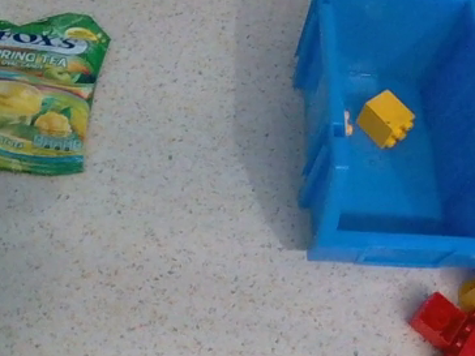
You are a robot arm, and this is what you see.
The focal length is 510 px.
- Between the green packet and the yellow block seen at 384,119, which is tinier in actual size?
- The yellow block
- Would a person carrying the blue tray seen at 452,197 over to the green packet have to move it toward the right or the left side of the photo?
- Left
- Which horizontal direction does the green packet take toward the yellow block seen at 384,119 in this image, right or left?
- Right
- Down or up in the picture: which way must the yellow block seen at 384,119 go to end up at the blue tray seen at 452,197?
- Down
- Is the green packet down or up from the blue tray seen at 452,197, going by the image?
- Up
